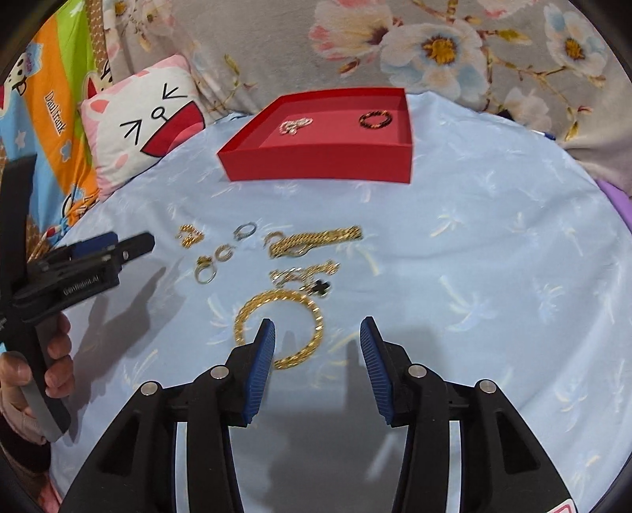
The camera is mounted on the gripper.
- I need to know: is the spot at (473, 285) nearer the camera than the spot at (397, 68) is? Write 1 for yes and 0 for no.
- 1
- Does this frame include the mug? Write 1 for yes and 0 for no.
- 0
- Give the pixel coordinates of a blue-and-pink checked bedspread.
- I'd need a view that shows the blue-and-pink checked bedspread, and this one doesn't.
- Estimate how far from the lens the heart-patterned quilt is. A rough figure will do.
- I can't spot any heart-patterned quilt.
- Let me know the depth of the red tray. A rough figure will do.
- 26 cm
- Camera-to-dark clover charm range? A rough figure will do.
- 17 cm
